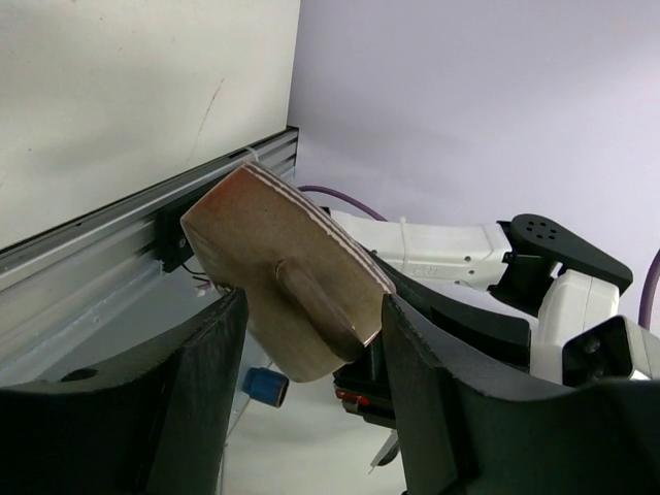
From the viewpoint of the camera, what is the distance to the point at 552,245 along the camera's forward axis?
408 millimetres

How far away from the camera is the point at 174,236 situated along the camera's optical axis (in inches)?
15.47

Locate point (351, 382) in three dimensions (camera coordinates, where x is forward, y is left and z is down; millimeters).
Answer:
(224, -13, 73)

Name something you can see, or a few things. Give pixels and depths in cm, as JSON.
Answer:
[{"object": "ribbed metal rail", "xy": [124, 248], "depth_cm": 34.5}]

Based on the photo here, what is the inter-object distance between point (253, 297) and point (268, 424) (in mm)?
1124

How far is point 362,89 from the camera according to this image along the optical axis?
0.639 meters

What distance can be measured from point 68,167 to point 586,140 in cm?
64.5

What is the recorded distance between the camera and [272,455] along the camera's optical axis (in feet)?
3.976

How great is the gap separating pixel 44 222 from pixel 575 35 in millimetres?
646

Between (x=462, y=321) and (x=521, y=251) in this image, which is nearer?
(x=462, y=321)

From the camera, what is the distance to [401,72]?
0.613 m

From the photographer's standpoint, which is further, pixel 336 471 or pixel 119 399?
pixel 336 471

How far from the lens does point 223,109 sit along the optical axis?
0.443m

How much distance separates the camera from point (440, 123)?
0.629m

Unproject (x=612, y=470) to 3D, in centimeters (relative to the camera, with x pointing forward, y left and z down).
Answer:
(3.4, -2.4, 1.9)

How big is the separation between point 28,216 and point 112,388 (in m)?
0.249

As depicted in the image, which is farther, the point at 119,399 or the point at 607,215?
the point at 607,215

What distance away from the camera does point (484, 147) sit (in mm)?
628
